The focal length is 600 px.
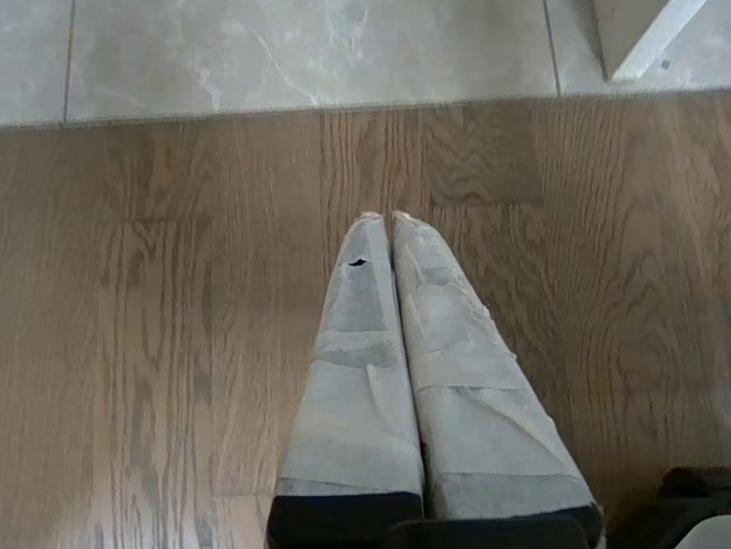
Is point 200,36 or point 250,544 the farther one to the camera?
point 200,36

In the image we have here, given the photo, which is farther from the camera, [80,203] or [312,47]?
[312,47]

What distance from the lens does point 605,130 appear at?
2.422 feet

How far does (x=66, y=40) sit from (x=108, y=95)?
10.1 centimetres

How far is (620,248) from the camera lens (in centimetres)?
70.6

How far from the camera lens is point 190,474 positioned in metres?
0.630

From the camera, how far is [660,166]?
2.395ft

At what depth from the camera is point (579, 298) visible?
69.2 centimetres

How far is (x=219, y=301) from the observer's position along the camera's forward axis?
2.209 feet

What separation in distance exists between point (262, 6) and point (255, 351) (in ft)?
1.454

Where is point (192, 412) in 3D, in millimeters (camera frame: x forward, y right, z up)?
(644, -188, -149)

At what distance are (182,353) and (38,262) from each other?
0.203 m

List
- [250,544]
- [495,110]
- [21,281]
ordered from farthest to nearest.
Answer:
[495,110]
[21,281]
[250,544]

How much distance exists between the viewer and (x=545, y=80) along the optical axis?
0.751 meters

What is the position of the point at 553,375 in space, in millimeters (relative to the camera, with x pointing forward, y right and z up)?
(673, 204, -110)

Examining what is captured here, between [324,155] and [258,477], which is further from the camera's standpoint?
[324,155]

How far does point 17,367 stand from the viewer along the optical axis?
2.124 ft

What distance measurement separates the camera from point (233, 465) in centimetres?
63.4

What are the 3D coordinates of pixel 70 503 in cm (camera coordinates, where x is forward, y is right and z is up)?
(62.0, -31.1, -24.0)

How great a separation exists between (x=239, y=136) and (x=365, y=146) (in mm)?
153

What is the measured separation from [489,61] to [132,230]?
18.91 inches

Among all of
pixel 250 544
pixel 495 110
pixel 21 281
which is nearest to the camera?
pixel 250 544

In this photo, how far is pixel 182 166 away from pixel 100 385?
0.267 meters
